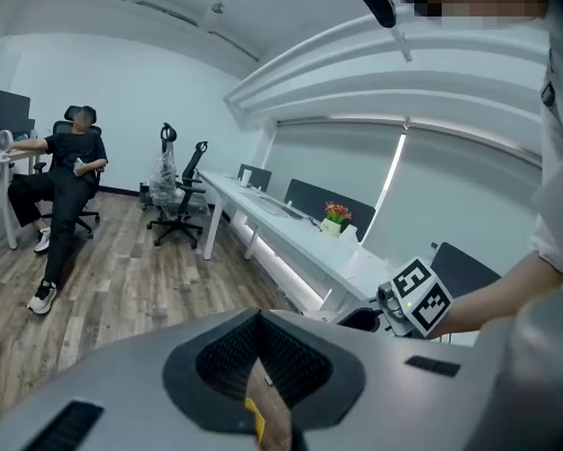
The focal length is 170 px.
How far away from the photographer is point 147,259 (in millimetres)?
1126

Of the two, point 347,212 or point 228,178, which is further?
point 228,178

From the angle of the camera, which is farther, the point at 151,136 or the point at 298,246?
the point at 151,136

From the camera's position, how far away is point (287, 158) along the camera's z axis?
2104 mm

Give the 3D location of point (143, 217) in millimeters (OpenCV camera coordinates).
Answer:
(-1751, -107, 1705)

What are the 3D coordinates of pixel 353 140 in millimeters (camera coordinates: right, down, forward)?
(681, -785, 1428)

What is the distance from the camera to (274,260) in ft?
6.333

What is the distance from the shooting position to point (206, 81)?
2090 mm

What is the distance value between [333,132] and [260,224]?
1.378 m

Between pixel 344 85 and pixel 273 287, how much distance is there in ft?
6.588

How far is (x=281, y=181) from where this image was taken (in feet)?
6.995

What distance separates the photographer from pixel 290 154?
206.6 centimetres

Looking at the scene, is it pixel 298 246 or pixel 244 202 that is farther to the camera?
pixel 244 202

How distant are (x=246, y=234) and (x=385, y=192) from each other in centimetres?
182.8

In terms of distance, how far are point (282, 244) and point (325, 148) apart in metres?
1.373

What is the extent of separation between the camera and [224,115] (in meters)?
2.499

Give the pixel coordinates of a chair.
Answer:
[95, 180]

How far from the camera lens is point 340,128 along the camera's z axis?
1533mm
